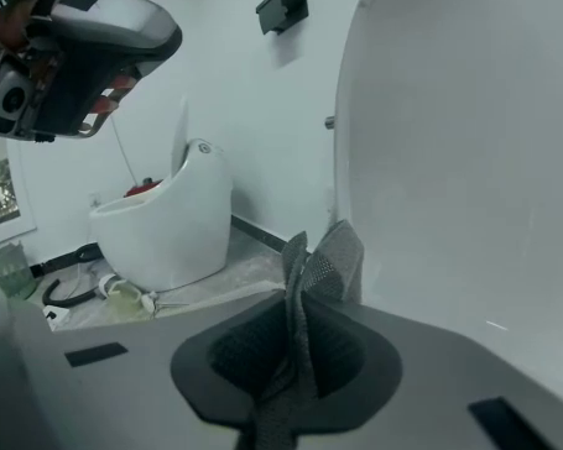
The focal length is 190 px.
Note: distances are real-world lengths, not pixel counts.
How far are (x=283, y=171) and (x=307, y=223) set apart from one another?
25.0 cm

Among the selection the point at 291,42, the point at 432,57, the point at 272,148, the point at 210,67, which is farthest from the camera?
the point at 210,67

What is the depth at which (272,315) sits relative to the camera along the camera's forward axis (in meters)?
0.094

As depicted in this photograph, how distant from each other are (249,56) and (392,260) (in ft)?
3.490

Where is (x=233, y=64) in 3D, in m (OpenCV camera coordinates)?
(-0.293, -0.898, 0.829)

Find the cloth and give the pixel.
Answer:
(319, 266)

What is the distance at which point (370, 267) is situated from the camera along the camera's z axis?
6.63 inches

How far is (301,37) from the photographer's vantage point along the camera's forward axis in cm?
48.0

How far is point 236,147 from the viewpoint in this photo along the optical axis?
3.444ft

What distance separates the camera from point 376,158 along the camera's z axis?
0.494 feet

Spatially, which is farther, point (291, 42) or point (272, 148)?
point (272, 148)

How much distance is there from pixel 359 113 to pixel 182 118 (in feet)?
2.552

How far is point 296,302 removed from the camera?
0.104m

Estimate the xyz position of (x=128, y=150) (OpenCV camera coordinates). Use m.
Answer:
(-1.190, -0.531, 1.155)

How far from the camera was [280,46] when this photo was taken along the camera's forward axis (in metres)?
0.560

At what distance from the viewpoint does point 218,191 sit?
806 millimetres

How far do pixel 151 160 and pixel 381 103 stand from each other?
1.628 m

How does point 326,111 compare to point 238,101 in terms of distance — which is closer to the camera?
point 326,111
